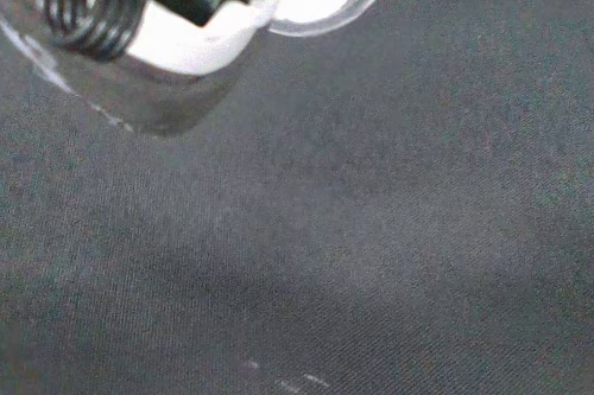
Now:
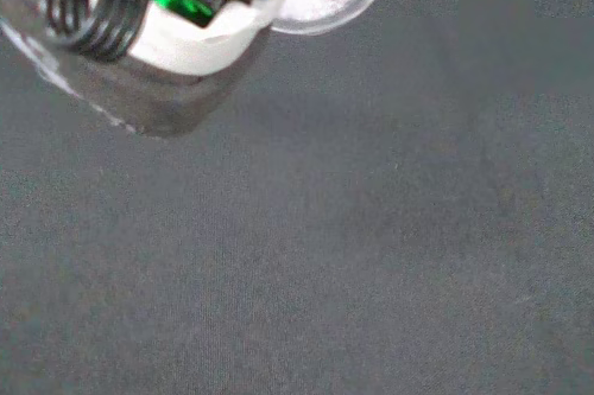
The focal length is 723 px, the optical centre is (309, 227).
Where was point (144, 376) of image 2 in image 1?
[161, 265]
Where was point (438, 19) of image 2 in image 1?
out of view
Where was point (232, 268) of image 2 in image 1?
[271, 143]
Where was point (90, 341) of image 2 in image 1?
[94, 217]
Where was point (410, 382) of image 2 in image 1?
[492, 295]
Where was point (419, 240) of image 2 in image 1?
[501, 126]
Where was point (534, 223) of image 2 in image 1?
out of view
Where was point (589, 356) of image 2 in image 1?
out of view
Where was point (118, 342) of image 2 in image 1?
[128, 221]
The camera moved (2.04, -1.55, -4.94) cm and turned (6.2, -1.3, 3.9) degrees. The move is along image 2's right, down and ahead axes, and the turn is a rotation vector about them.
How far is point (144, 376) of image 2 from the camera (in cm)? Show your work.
Match in image 1: (161, 265)
Lens distortion: small
With the camera's turn undone = (161, 265) rotated by (-6.2, 1.3, -3.9) degrees = (182, 353)
Parallax in x = 182 - 144 = 38 px
Pixels from centre = 182 - 309 = -127 px
Depth = (focal length × move right - pixels from centre × move ahead) / parallax = (723 × 2.04 - (-127) × (-4.94)) / 38 = (1474.92 - 627.38) / 38 = 847.54 / 38 = 22.3 cm
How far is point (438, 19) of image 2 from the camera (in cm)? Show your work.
Match in image 1: out of view, so can't triangulate
Depth by eye ≈ 36.4 cm
